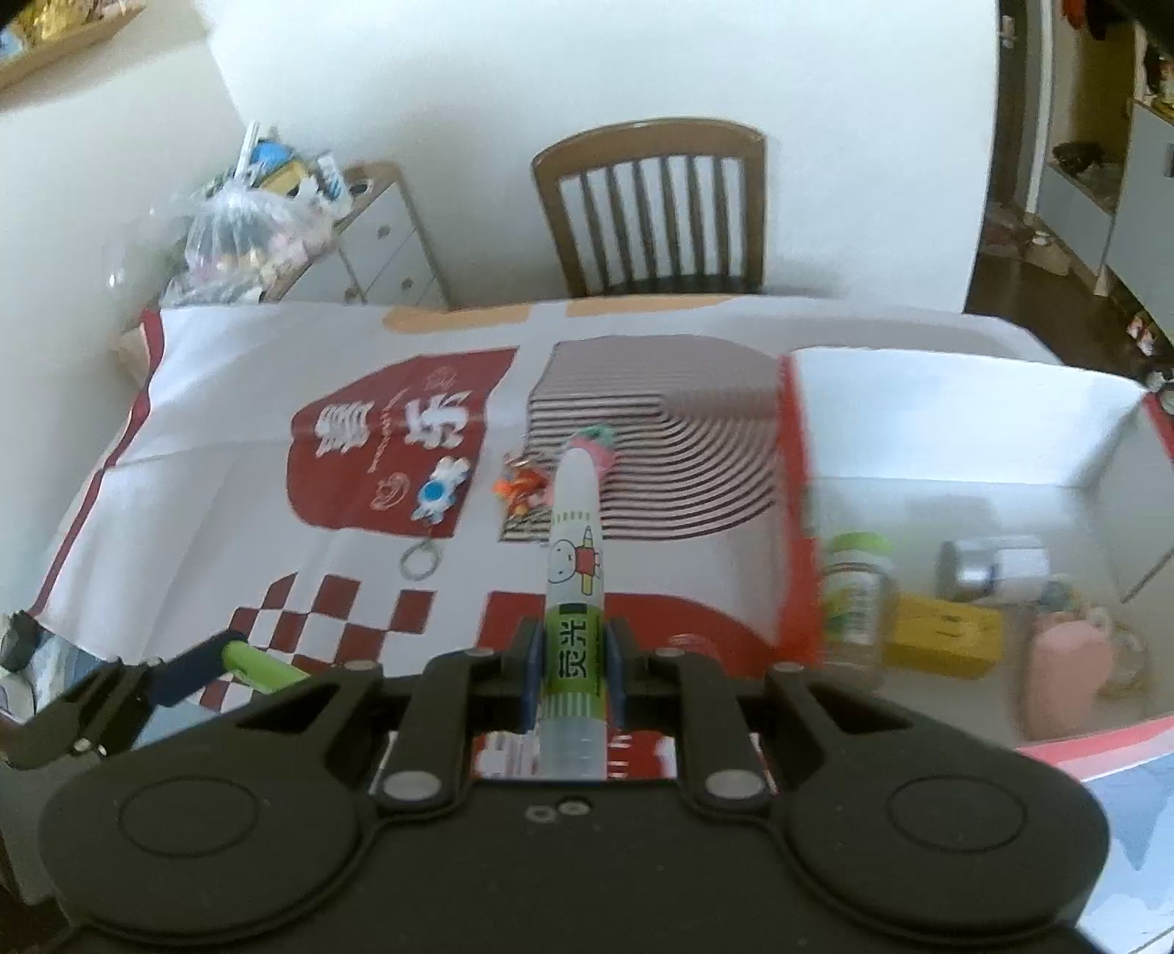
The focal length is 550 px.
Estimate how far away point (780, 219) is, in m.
0.982
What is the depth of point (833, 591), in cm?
26.1
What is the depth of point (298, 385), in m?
0.550
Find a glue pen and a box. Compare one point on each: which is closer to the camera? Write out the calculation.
Glue pen: at (572, 717), depth ≈ 12.3 cm
Box: at (919, 448), depth ≈ 30.6 cm
Comparison: 12.3 < 30.6
Answer: glue pen
